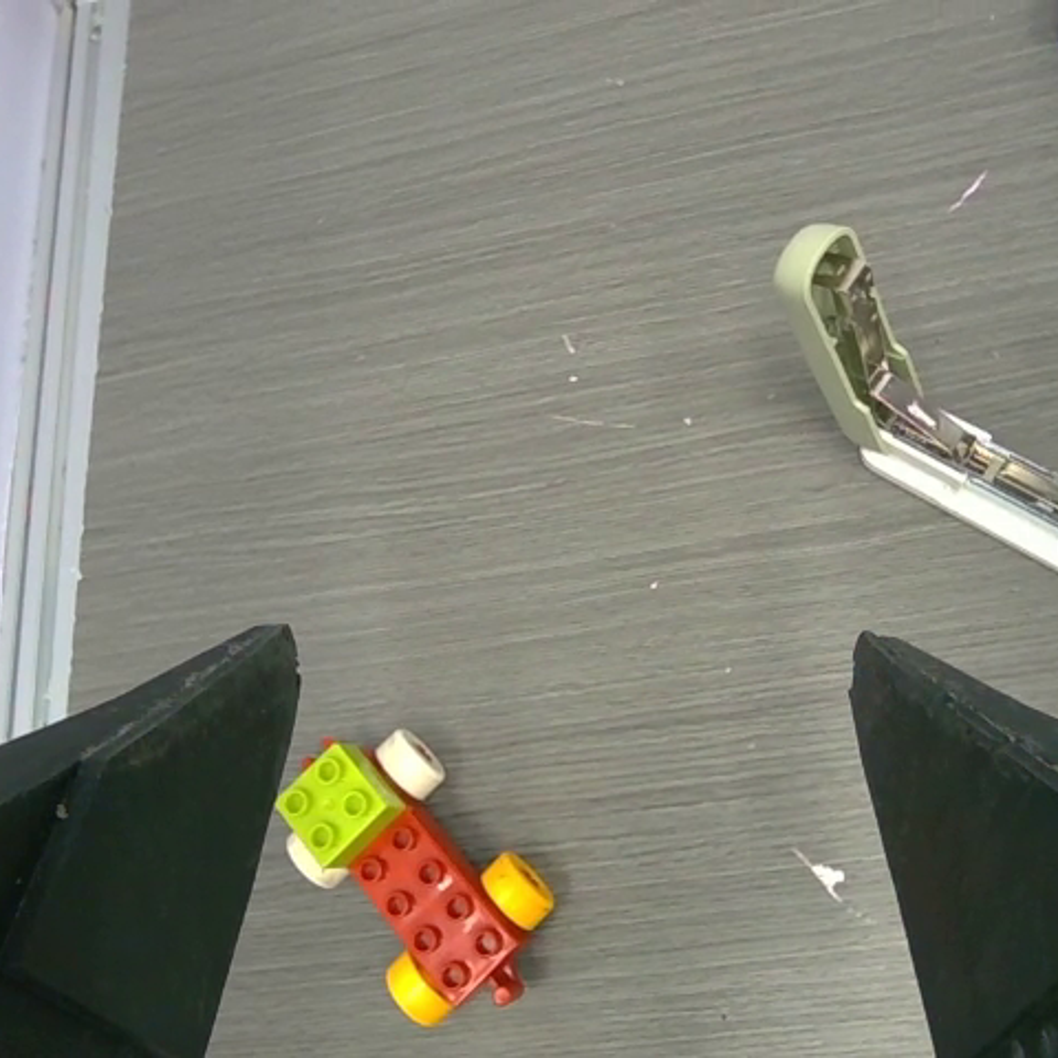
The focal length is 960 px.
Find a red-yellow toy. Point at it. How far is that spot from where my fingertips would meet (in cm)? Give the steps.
Where the fingertips would meet: at (568, 648), depth ≈ 14.9 cm
Red-yellow toy: at (461, 913), depth ≈ 33.5 cm
Forward = object depth − fingertip depth = 33.5 − 14.9 = 18.6 cm
Right of the fingertips ≈ -4.2 cm
Down from the fingertips ≈ 11.7 cm
Distance = √(forward² + right² + down²) = √(18.6² + (-4.2)² + 11.7²) = 22.4 cm
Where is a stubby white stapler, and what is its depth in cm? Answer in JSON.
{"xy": [922, 446], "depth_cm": 35.4}
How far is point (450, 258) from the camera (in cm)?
45.4
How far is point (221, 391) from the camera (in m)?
0.46
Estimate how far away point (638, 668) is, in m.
0.38
